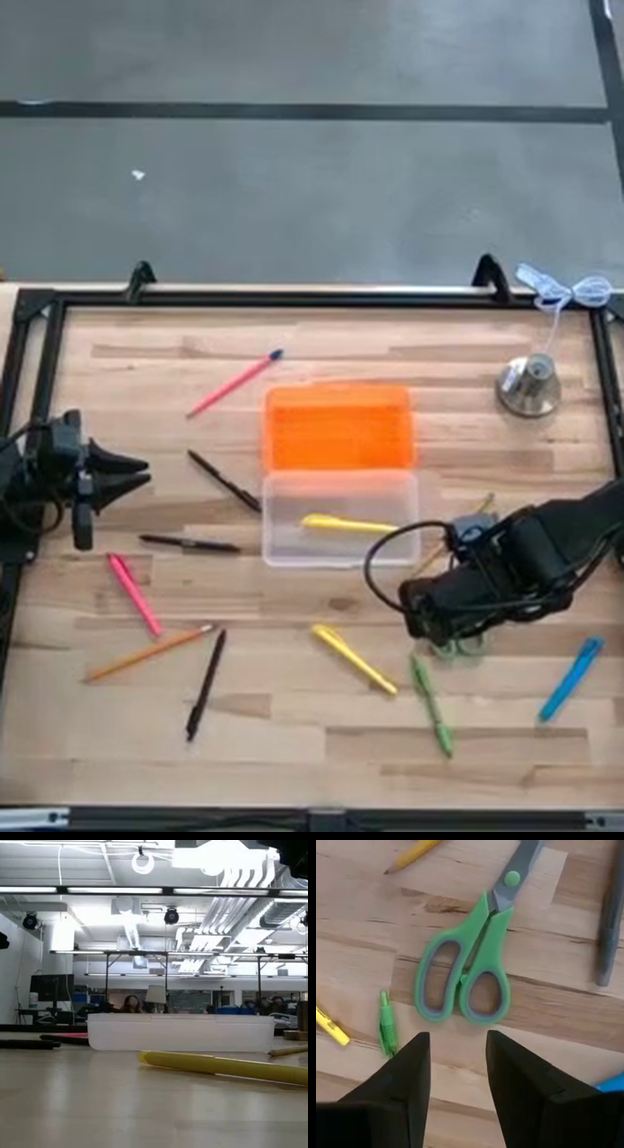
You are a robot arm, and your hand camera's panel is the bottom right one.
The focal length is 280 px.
Are you pointing at the short green pen at (x=386, y=1023) closely enough that the miss is under 3 centimetres? Format: JSON
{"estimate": false}
sideways and vertical correction to aim the gripper at the green-handled scissors at (x=470, y=968)? Measure in cm. A rough figure will do. Format: JSON Use signs: + is right and up.
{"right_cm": 2, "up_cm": 0}
The green-handled scissors at (x=470, y=968): how far in front of the fingers, along the direction the hand points? Measure in cm. A rough figure will do. Format: JSON
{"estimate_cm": 10}
how far ahead along the gripper direction is the short green pen at (x=386, y=1023)
Measure in cm. A rough figure will do. Format: JSON
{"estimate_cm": 11}
